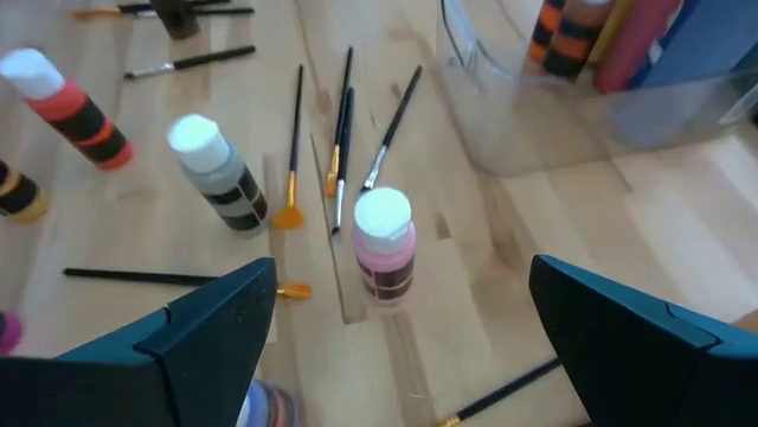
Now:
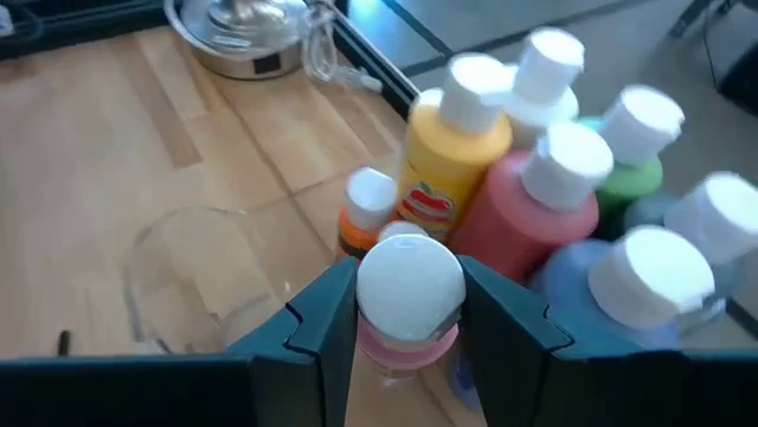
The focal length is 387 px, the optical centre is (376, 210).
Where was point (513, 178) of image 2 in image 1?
out of view
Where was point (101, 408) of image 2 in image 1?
on the gripper
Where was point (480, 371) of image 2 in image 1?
on the gripper
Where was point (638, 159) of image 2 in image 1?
out of view
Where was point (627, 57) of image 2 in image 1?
out of view
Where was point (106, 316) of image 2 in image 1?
[372, 46]
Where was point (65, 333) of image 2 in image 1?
[350, 48]
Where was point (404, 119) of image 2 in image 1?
out of view
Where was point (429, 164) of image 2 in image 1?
out of view
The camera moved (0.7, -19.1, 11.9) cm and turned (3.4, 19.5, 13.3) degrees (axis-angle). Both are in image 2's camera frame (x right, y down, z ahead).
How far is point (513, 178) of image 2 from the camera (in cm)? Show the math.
Same point in image 1: out of view, so can't triangulate
Estimated depth ≈ 16.4 cm
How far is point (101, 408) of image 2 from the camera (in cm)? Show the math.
Same point in image 1: it moves with the camera, so can't triangulate
Estimated depth ≈ 3.6 cm
